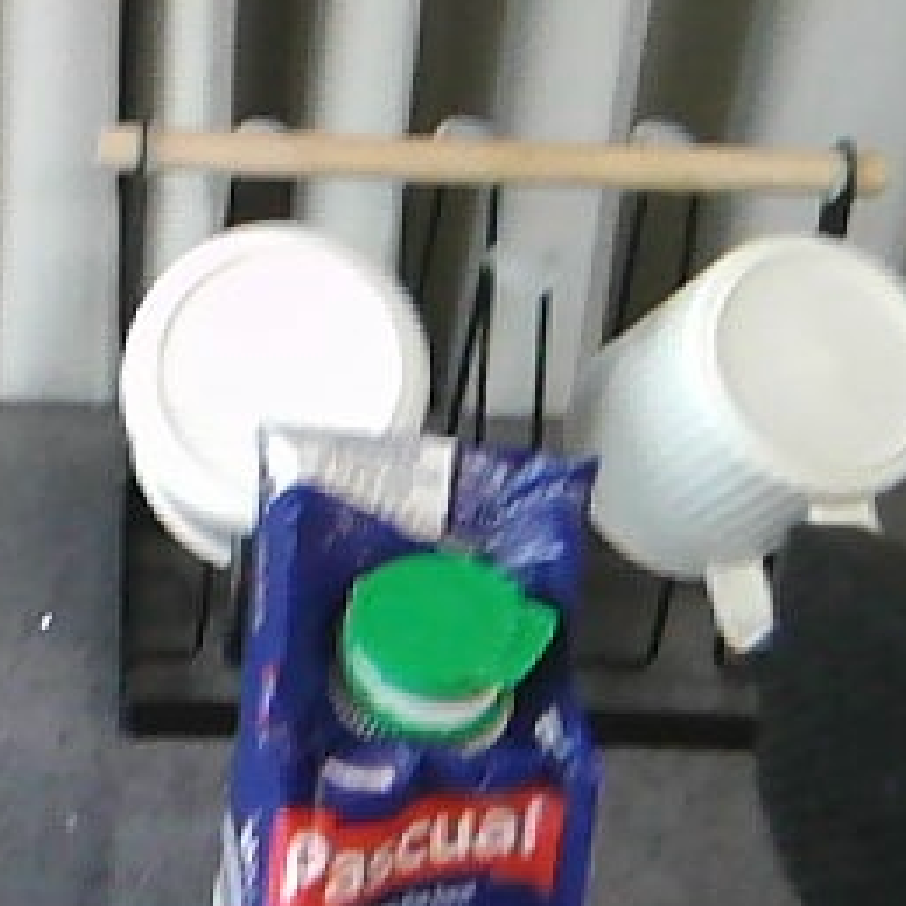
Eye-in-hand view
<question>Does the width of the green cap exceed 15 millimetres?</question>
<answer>Yes</answer>
